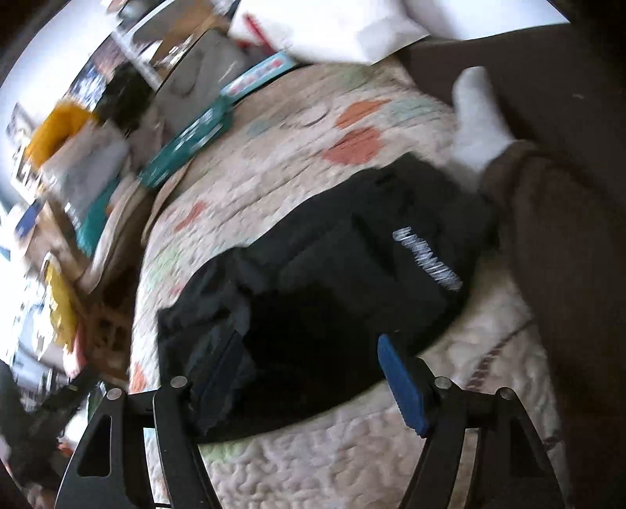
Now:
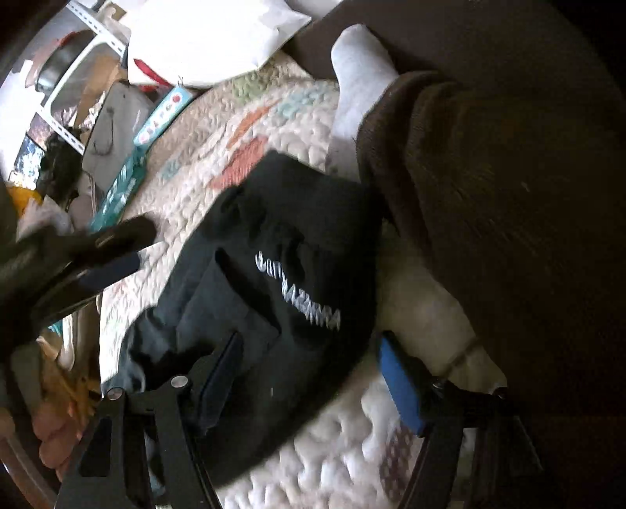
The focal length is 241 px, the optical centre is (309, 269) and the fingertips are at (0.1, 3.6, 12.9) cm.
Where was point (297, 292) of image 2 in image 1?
[436, 263]
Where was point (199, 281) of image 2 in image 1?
[322, 235]
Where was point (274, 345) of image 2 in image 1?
[396, 295]
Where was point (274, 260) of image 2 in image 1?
[420, 237]
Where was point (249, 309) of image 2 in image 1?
[377, 266]
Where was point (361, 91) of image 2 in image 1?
[483, 133]
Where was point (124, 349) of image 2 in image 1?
[197, 280]
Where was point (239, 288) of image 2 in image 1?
[373, 249]
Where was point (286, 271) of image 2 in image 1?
[432, 247]
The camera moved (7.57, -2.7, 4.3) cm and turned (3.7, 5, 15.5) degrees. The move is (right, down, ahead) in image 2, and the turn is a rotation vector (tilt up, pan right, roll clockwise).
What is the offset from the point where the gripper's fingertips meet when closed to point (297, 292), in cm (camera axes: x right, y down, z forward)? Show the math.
Same point in image 1: (436, 263)
Lens distortion: too large to triangulate
Estimated depth ≈ 11.3 cm
Right of the camera = (x - centre x) · depth / focal length = (297 - 309) · 11.3 / 241 = -0.6 cm
Down from the camera = (y - centre y) · depth / focal length = (292 - 269) · 11.3 / 241 = 1.1 cm
From the fingertips = (right, down, depth) - fingertips = (-0.6, 1.1, 11.3) - (0.1, 3.6, 12.9) = (-0.7, -2.5, -1.6) cm
Between the fingers? no
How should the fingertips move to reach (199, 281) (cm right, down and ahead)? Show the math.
Same point in image 1: (322, 235)
Lens distortion: too large to triangulate
Estimated depth ≈ 17.1 cm
Right of the camera ≈ -8.5 cm
Down from the camera ≈ 0.9 cm
From the fingertips = (right, down, depth) - fingertips = (-8.5, 0.9, 17.1) - (0.1, 3.6, 12.9) = (-8.6, -2.7, 4.2) cm
Between the fingers? no
